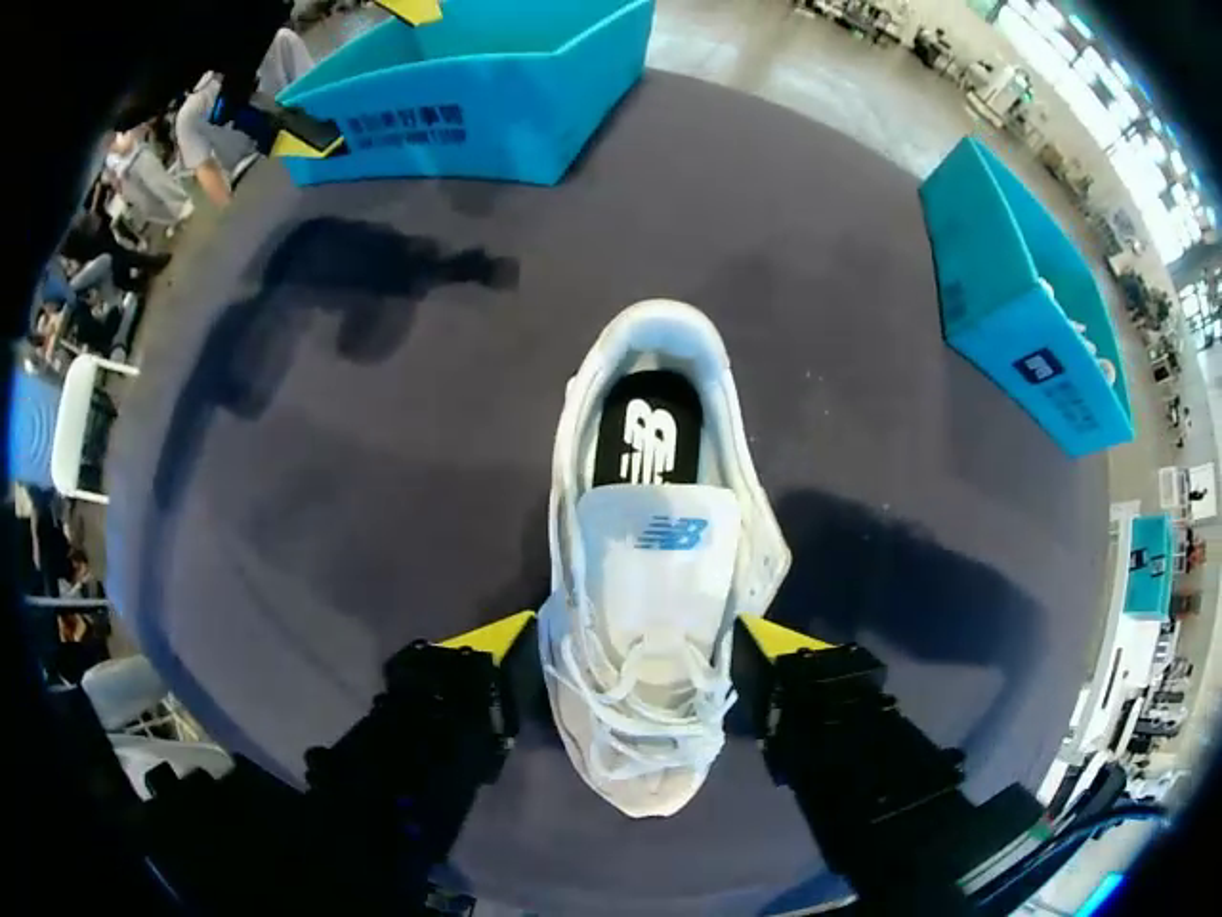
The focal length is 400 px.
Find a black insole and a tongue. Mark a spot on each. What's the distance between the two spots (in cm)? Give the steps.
Black insole: pixel (652, 425), depth ≈ 20.0 cm
Tongue: pixel (676, 593), depth ≈ 15.0 cm
Offset in the image plane ≈ 7.0 cm
Depth offset = 20.0 − 15.0 = 5.0 cm
Distance = √(offset in the image plane² + depth offset²) = √(7.0² + 5.0²) = 8.6 cm
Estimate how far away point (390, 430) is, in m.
0.242
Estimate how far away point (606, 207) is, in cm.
28.9
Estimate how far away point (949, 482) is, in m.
0.291
